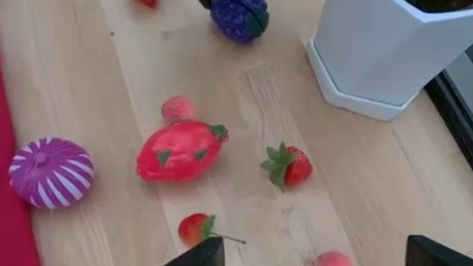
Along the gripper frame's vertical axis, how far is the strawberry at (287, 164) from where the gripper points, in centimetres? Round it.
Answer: Move the gripper 4 cm down.
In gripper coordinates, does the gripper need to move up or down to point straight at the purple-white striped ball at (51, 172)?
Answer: You'd move down.
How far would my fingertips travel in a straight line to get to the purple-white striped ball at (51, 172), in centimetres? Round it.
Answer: Around 24 cm, I'd say.
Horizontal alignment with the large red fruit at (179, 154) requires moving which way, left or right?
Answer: The answer is left.
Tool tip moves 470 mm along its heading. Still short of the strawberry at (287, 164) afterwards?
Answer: no
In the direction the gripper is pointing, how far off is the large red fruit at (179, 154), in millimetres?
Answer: Approximately 187 mm.
